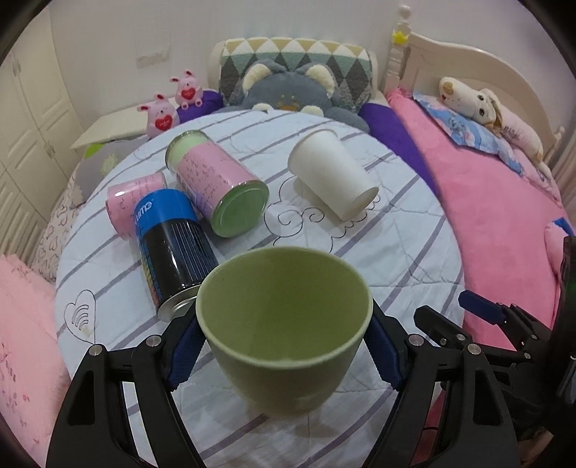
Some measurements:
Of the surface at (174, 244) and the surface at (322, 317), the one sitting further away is the surface at (174, 244).
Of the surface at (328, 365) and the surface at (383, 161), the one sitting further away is the surface at (383, 161).
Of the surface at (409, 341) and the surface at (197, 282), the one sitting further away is the surface at (197, 282).
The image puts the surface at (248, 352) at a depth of 12.3 centimeters.
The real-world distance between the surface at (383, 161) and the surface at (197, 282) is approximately 29.9 centimeters.
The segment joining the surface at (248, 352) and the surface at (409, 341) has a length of 9.4 centimeters.
